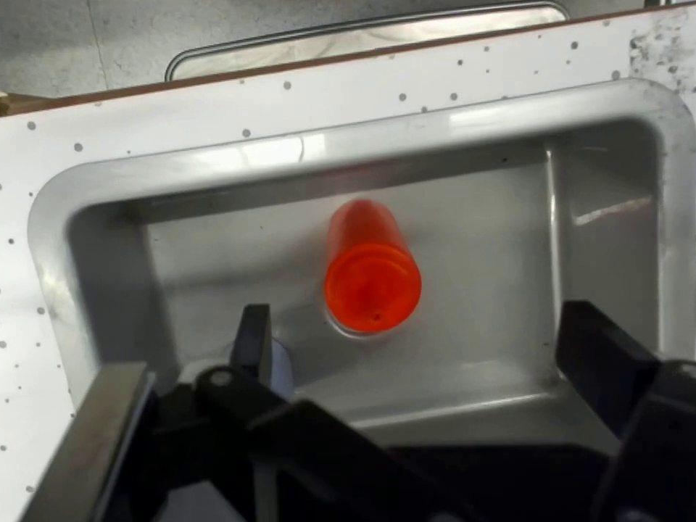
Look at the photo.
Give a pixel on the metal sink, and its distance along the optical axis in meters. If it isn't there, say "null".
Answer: 481,238, 0.275 m
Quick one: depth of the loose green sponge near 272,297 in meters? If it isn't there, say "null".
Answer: null
